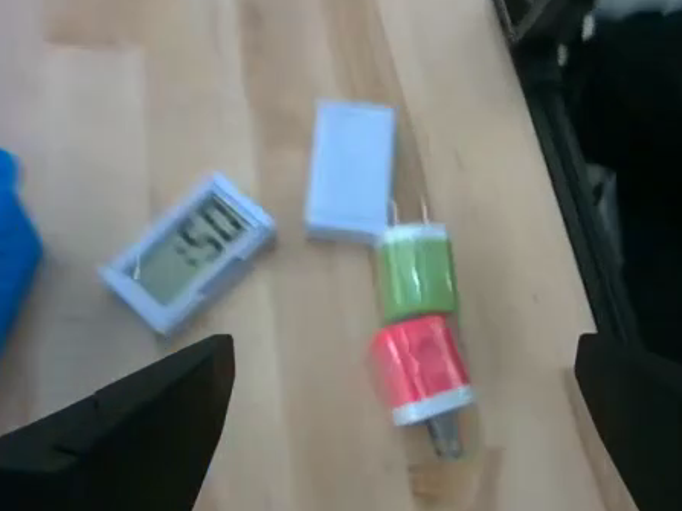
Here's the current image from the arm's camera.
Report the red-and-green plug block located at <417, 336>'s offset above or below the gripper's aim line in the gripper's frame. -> down by 0.031 m
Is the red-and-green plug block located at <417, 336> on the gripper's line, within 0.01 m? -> no
